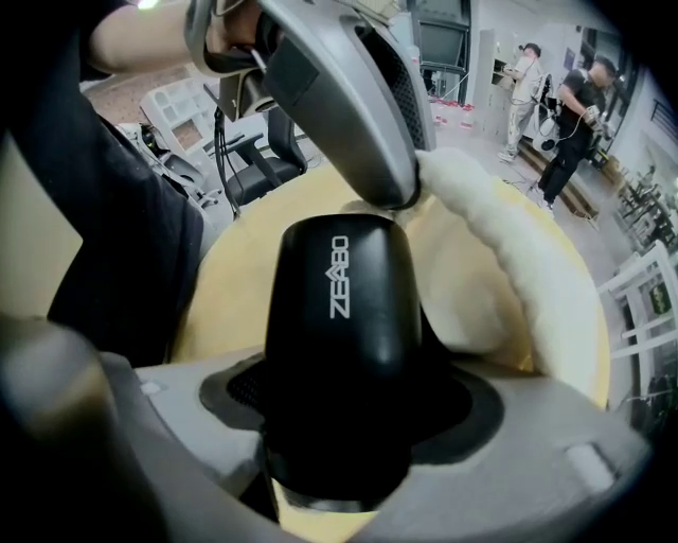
Depth to the spot at pixel 313,293, please. Use cm. Just the number.
Answer:
10.5
I'd like the distance from the camera to the spot at pixel 468,142. Use cm. Just the number.
Answer:
172.2
How far do you reckon the spot at pixel 468,142 is from the spot at pixel 313,293 (cm)? Just the number.
Answer:
322.2
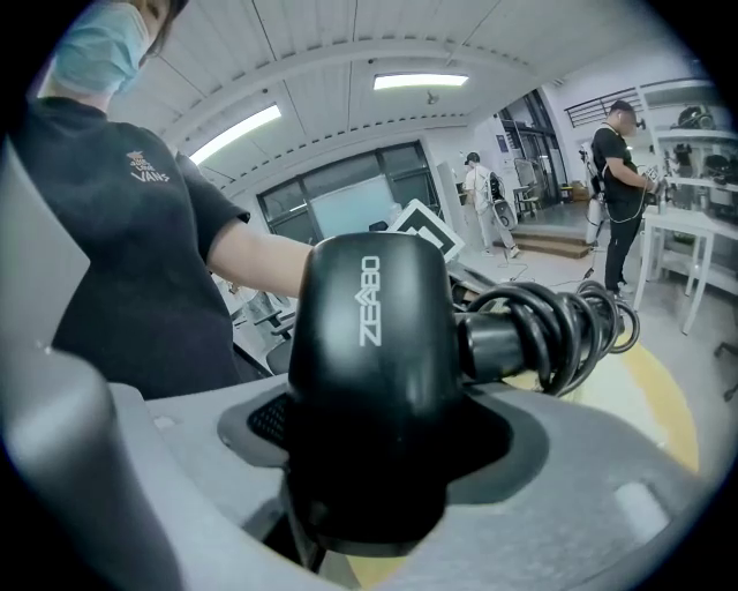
Depth to the spot at pixel 285,204, please. Use cm. Just the number.
Answer:
335.8
I'd like the distance from the camera to the spot at pixel 241,202. Use cm. Just the number.
Answer:
297.7
How far do you reckon the spot at pixel 285,204 is from the spot at pixel 302,226 (cm)? Just the number.
Answer:
63.6
